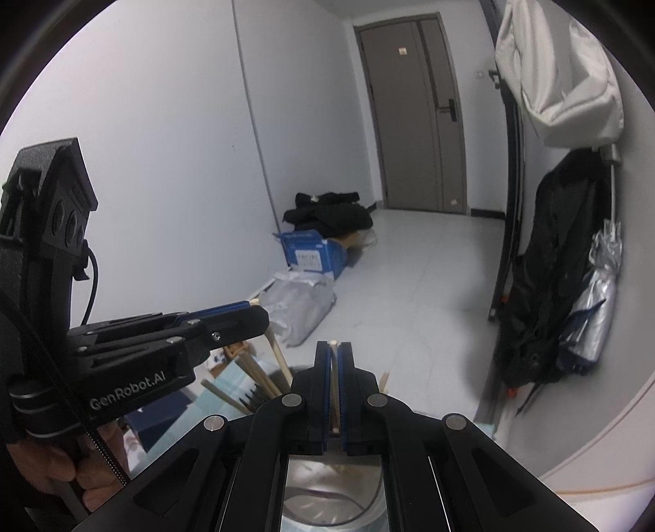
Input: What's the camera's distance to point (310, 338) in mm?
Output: roughly 1054 mm
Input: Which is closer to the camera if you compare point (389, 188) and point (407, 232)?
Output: point (407, 232)
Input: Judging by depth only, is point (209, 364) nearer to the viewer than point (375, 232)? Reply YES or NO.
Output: YES
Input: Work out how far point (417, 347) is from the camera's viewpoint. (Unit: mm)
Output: roughly 917 mm
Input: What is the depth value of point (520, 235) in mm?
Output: roughly 867 mm
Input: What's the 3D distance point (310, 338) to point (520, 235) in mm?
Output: roughly 1030 mm
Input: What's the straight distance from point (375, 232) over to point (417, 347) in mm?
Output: roughly 1222 mm
